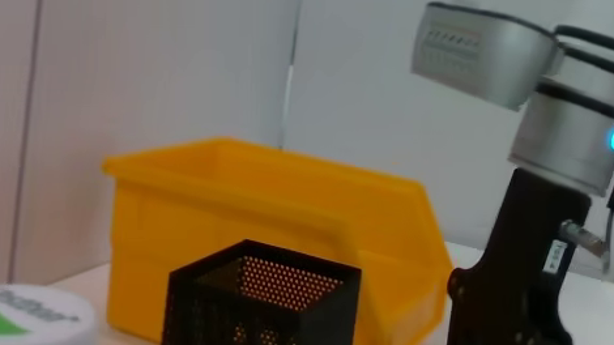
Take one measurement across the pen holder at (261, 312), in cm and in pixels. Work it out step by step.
Actual size ≈ 9.4 cm
Opposite edges: (165, 307), (357, 307)
Size in the image = 357 − 165 = 192 px
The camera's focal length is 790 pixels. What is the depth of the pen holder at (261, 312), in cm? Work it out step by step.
Distance = focal length × actual size ÷ size in the image = 790 × 9.4 ÷ 192 = 38.7 cm
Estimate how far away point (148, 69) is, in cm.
69.5
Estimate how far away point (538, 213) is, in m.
0.456
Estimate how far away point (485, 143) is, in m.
0.911
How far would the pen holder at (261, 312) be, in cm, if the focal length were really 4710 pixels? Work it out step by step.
Distance = focal length × actual size ÷ size in the image = 4710 × 9.4 ÷ 192 = 230.6 cm
